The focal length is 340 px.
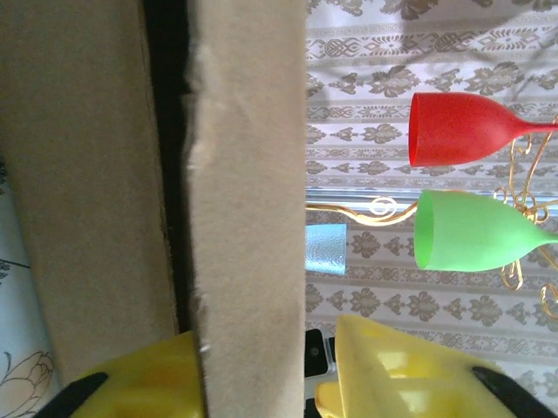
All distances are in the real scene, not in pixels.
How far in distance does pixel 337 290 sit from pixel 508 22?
61.8cm

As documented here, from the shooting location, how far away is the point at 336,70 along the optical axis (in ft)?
1.55

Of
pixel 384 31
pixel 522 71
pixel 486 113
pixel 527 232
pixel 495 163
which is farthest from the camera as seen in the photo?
pixel 495 163

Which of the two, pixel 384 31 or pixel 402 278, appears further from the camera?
pixel 402 278

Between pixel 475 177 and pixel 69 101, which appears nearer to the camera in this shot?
pixel 69 101

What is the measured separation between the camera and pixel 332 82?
49.7 cm

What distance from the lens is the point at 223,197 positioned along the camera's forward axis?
6.3 centimetres

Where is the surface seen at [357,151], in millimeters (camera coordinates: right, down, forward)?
(153, -118, 683)

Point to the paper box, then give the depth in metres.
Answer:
(248, 218), 0.070 metres

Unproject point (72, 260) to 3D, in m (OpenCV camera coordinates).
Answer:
(-0.060, 0.015, 0.097)

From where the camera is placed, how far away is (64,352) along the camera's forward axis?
0.11 meters

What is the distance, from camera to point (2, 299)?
0.09m

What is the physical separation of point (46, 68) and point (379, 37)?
41.3 cm

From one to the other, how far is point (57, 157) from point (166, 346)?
5.7cm

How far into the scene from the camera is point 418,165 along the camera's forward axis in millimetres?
387

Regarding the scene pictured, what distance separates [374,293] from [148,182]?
796 millimetres

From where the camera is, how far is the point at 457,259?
0.32m

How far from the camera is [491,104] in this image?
0.35 meters
